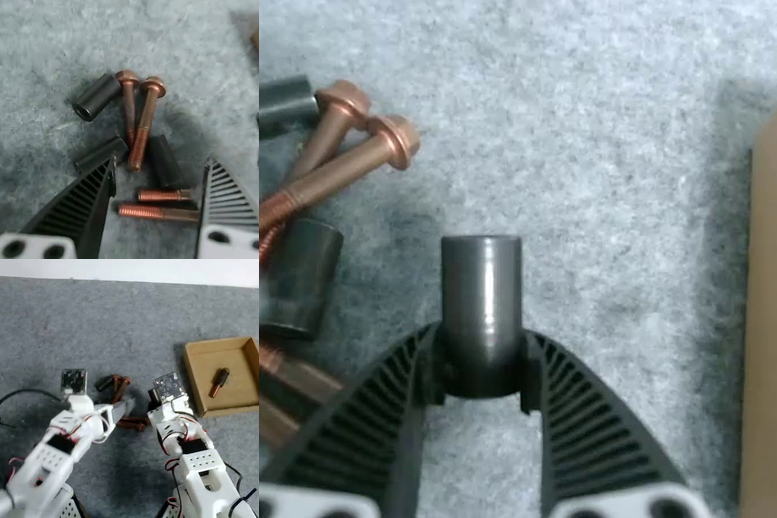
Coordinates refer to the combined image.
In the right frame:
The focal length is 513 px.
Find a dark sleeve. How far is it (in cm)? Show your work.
Location: (481, 301)
Opposite edges: (481, 235), (483, 397)
Size in pixels = sqrt((483 - 481)^2 + (397 - 235)^2) = 162 px
Actual size: about 3.6 cm
Distance = focal length * actual size / size in pixels = 513 * 3.6 / 162 = 11.4 cm
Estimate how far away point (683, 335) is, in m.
0.17
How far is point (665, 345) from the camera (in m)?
0.17
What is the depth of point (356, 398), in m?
0.10
